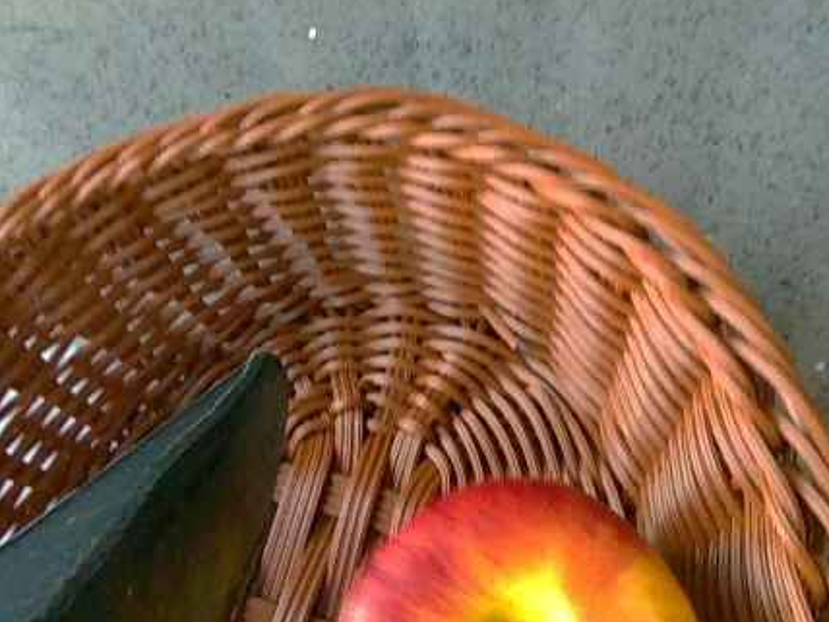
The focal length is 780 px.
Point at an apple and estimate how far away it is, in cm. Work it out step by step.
Position in the image: (514, 576)
Edges: (361, 576), (673, 576)
Size in pixels = 673 - 361 = 312 px
Physical size: about 5.7 cm
Depth = focal length * physical size / size in pixels = 780 * 5.7 / 312 = 14.2 cm
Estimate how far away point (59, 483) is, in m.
0.206
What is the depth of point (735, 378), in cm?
15.1
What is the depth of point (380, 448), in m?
0.205
